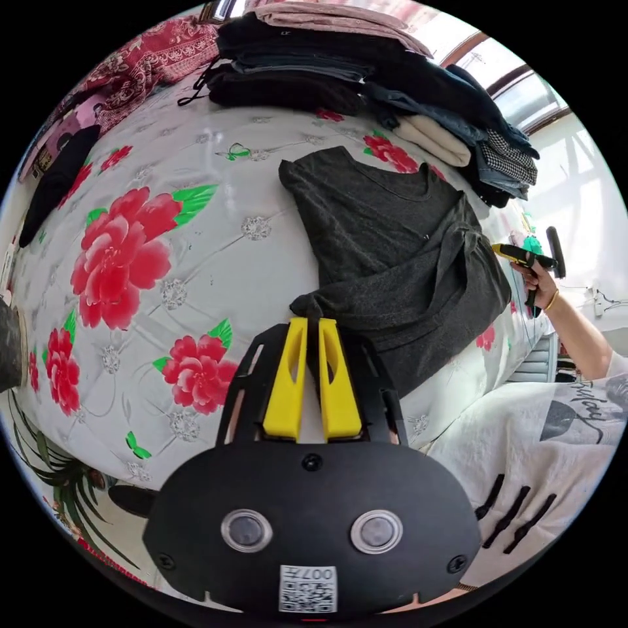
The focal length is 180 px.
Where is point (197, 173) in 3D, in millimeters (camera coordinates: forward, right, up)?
(185, -174, 214)

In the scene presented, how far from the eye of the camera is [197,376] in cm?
16.3

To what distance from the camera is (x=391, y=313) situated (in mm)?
223

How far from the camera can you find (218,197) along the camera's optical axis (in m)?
0.191

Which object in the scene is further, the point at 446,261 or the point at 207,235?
the point at 446,261

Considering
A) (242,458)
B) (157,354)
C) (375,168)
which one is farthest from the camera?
(375,168)

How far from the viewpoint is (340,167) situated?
0.246 meters

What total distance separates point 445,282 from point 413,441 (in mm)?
261

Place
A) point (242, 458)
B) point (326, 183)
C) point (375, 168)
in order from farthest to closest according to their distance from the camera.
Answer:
point (375, 168), point (326, 183), point (242, 458)

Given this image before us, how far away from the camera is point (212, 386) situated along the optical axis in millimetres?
165

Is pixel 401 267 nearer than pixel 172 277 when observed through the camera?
No

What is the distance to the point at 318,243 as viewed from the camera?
0.661ft

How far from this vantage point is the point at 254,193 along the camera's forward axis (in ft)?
0.672

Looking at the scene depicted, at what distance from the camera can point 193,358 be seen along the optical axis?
165mm

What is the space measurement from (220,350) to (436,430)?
339 mm

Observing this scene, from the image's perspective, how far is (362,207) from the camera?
0.235 meters

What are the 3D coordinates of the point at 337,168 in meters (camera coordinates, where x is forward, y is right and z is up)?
(0.244, 0.036, 0.249)

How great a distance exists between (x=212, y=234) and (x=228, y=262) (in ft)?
0.145

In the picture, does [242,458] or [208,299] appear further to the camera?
[208,299]

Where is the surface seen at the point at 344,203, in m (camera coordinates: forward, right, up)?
(0.227, 0.040, 0.161)

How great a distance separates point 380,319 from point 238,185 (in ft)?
0.856

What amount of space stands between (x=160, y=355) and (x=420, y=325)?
32.6 centimetres

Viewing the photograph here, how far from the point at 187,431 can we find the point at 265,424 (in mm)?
166
